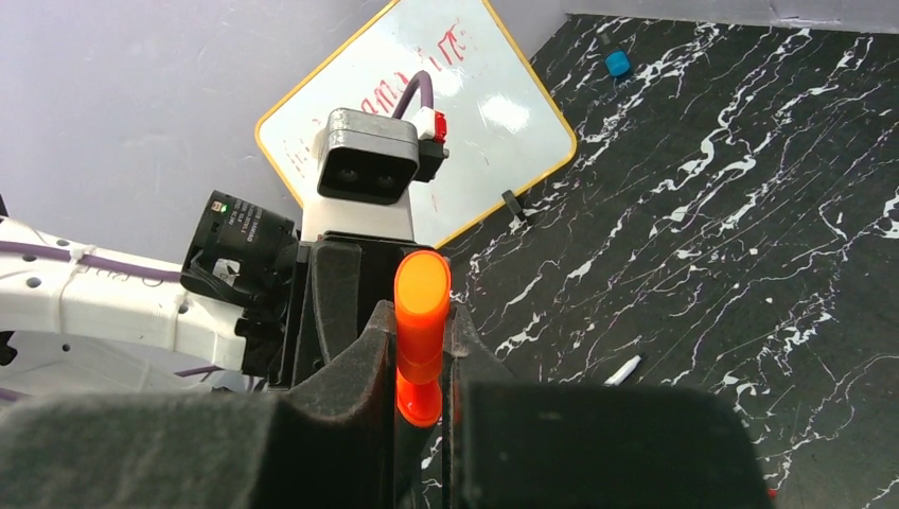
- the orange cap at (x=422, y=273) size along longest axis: 38 millimetres
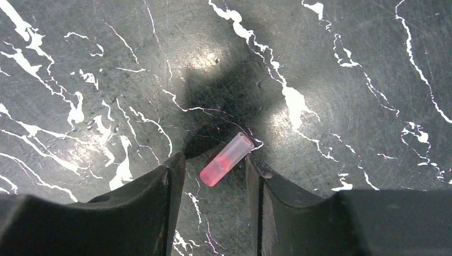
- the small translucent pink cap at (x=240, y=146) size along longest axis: 41 millimetres
